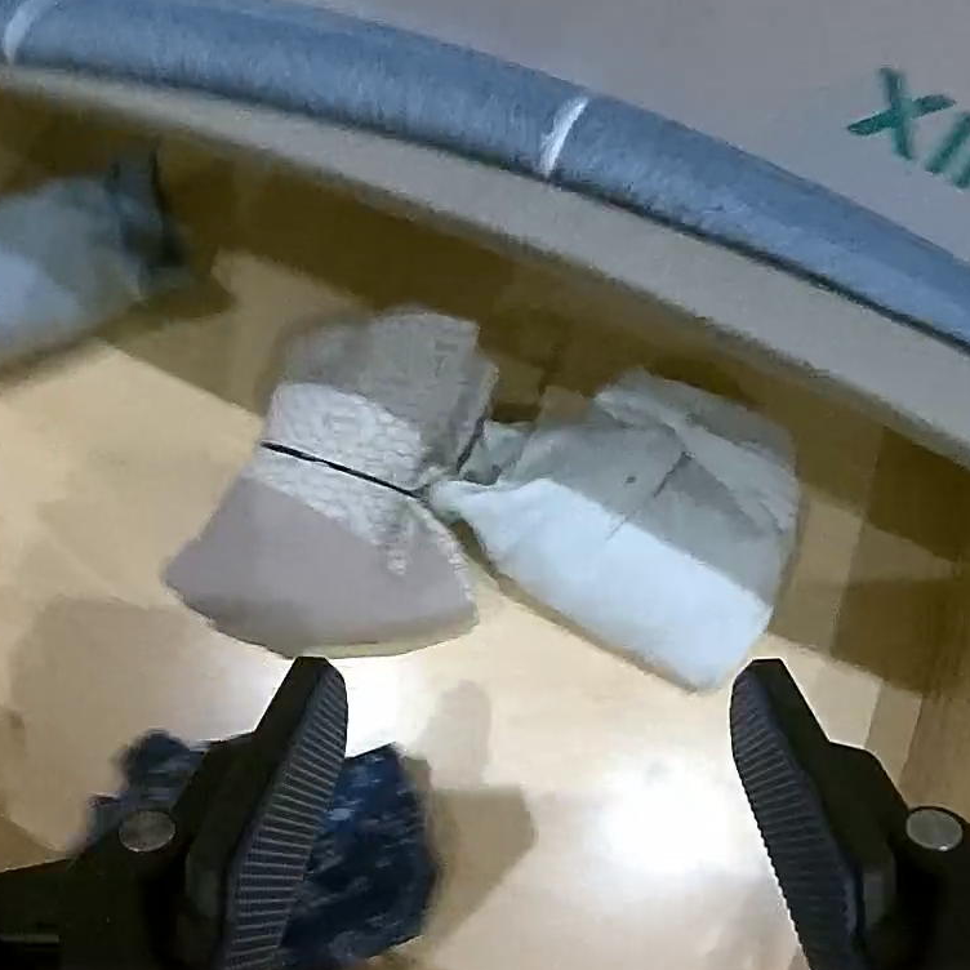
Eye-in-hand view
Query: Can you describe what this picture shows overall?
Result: Two black ridged gripper fingers reach toward several soft, fabric-like bundles on a light wooden surface. One bundle is pinkish with a dark band around it, another is whitish, and a dark blue one is partly hidden behind the left finger. A curved blue-grey edge with white marks runs across the top.
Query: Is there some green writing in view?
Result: Yes, there are green marks that look like letters in the upper right.
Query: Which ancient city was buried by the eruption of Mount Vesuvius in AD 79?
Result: Pompeii
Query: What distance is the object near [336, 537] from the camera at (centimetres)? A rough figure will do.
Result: 21
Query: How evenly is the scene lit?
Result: It is lit unevenly, with bright glare on the surface near the gripper and darker shadows toward the curved edge.
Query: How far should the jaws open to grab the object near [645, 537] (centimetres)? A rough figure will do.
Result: 10
